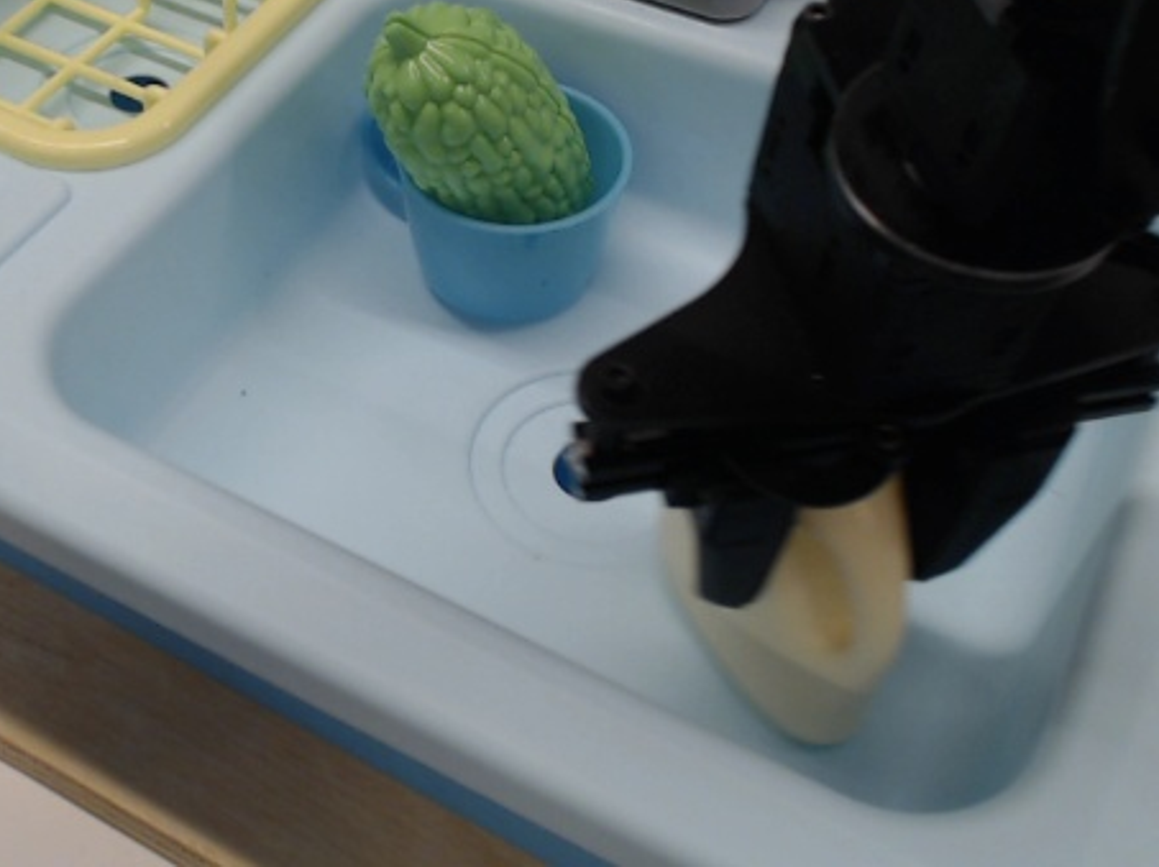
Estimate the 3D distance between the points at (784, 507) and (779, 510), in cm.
0.1
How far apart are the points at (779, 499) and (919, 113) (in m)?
0.074
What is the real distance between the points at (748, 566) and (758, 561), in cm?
0.2
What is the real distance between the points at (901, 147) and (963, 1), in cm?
2.7
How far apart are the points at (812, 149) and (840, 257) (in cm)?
1.7
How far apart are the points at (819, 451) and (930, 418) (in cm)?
2.6
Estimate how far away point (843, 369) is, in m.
0.231
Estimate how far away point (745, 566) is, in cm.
26.6
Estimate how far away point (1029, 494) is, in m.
0.265
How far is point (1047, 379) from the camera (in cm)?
25.2
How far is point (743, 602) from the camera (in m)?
0.282
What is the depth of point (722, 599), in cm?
27.8
